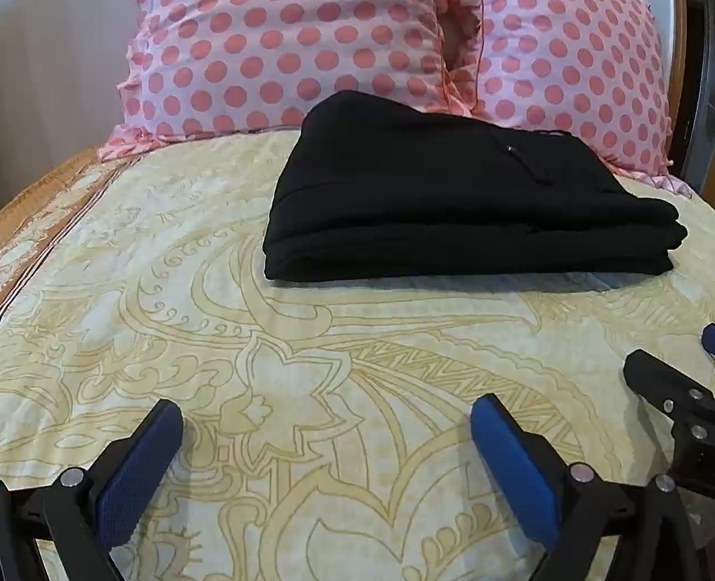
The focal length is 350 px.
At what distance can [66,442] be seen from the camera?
8.9 centimetres

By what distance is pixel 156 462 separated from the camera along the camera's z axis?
0.081 meters

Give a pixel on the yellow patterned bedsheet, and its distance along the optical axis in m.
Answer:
(272, 359), 0.132 m

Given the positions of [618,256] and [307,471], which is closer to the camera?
[307,471]

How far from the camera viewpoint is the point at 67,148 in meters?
0.458

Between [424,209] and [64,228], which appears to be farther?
[64,228]

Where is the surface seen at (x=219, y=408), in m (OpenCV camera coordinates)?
(-0.049, 0.042, 0.113)

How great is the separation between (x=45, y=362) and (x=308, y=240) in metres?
0.146

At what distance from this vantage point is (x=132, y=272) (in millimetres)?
170

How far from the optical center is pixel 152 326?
0.140 metres

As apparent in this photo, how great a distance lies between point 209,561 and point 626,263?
26.2 centimetres

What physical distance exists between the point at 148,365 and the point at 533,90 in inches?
20.26

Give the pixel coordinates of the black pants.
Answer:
(464, 201)

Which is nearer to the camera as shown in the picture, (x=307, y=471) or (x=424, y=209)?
(x=307, y=471)

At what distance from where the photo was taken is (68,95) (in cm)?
39.6

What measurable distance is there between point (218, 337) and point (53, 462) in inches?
3.61

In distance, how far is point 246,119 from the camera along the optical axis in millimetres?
378

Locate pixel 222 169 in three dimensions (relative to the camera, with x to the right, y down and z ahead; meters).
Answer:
(-0.119, -0.110, 0.283)

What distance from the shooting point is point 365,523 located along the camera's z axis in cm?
8.7
